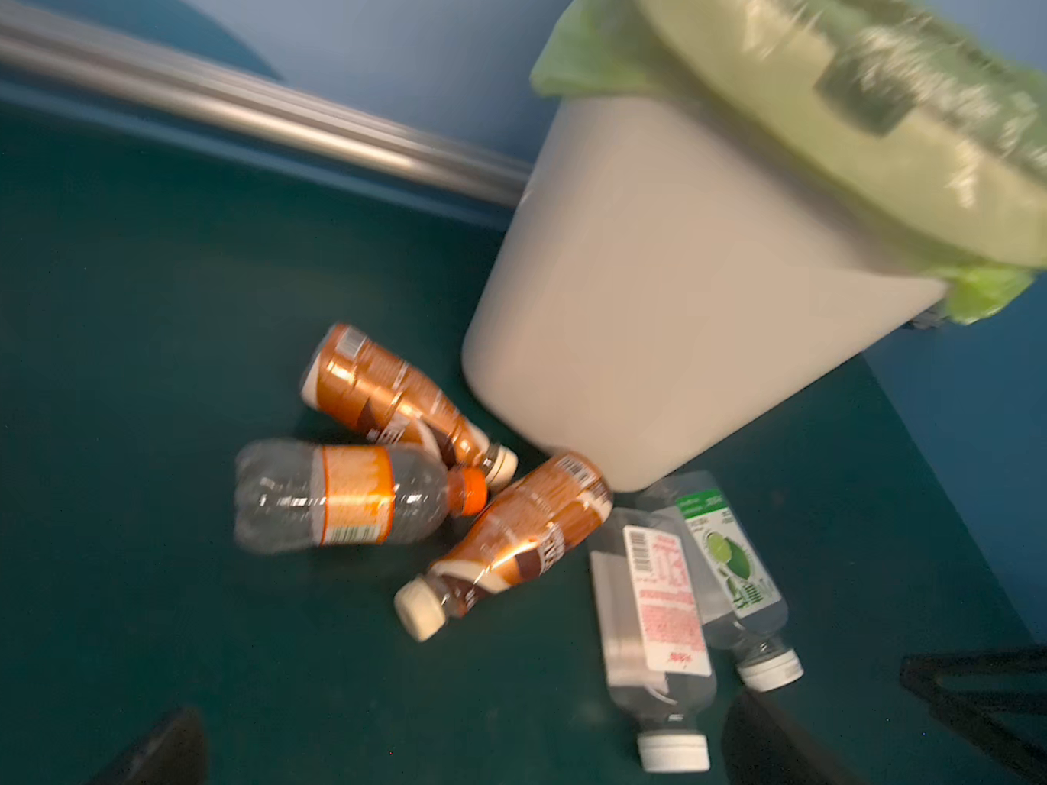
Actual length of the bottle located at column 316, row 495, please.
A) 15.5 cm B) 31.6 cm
A
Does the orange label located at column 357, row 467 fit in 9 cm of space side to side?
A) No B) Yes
B
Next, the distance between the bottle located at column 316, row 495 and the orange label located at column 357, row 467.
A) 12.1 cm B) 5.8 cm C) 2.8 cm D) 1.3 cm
C
